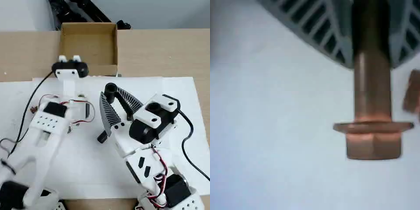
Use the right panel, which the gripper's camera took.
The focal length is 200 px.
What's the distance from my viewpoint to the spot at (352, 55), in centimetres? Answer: 7.9 cm, roughly.
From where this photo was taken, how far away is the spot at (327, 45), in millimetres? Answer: Somewhere near 78 mm.
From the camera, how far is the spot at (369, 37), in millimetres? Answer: It's 75 mm away.
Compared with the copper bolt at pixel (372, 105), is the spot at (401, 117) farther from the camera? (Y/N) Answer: Y
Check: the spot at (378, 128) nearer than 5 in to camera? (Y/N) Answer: Y
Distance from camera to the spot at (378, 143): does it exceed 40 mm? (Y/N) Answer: Y
